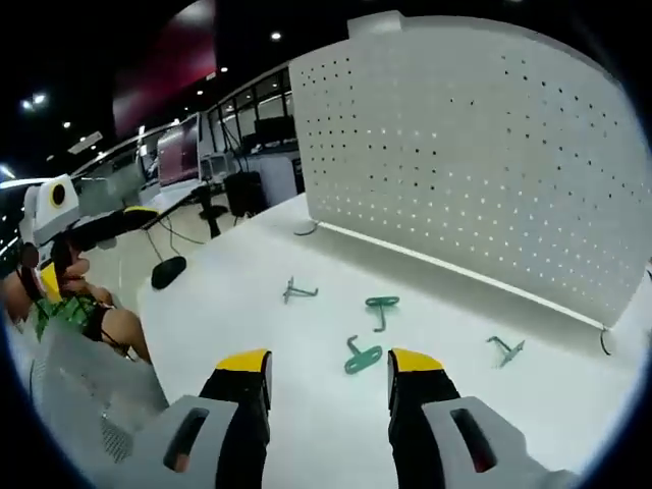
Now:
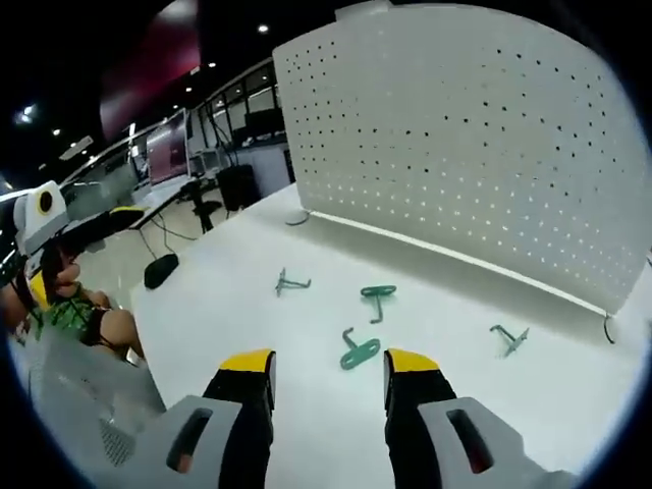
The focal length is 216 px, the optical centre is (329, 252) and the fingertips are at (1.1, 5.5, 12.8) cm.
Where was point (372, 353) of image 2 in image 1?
[375, 359]
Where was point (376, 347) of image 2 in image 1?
[378, 354]
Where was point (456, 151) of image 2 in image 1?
[461, 169]
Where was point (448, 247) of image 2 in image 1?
[451, 261]
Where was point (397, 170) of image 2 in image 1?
[405, 186]
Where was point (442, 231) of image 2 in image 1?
[446, 246]
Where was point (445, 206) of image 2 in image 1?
[449, 222]
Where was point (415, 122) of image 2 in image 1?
[423, 141]
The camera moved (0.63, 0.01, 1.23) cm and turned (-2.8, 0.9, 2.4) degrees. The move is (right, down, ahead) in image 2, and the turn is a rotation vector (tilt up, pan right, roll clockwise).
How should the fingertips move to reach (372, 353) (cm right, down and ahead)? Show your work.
Same point in image 1: (375, 359)
Lens distortion: small
With the camera's turn undone = (375, 359) rotated by (2.8, -0.9, -2.4) degrees = (375, 344)
Disparity in y = 344 - 353 = -9 px, too small to triangulate
Estimated depth ≈ 19.7 cm
Right of the camera ≈ 4.3 cm
Down from the camera ≈ 10.2 cm
From the fingertips = (right, down, depth) - fingertips = (4.3, 10.2, 19.7) - (1.1, 5.5, 12.8) = (3.2, 4.7, 6.9) cm
Would closing now pinch that exact spot? no
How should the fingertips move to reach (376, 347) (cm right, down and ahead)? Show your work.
Same point in image 1: (378, 354)
Lens distortion: small
With the camera's turn undone = (378, 354) rotated by (2.8, -0.9, -2.4) degrees = (377, 339)
Disparity in y = 339 - 347 = -8 px, too small to triangulate
Estimated depth ≈ 19.8 cm
Right of the camera ≈ 4.7 cm
Down from the camera ≈ 9.6 cm
From the fingertips = (right, down, depth) - fingertips = (4.7, 9.6, 19.8) - (1.1, 5.5, 12.8) = (3.6, 4.1, 7.0) cm
Would closing now pinch that exact spot? no
